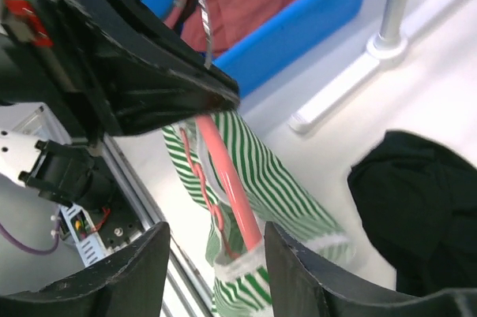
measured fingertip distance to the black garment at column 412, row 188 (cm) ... 29.6
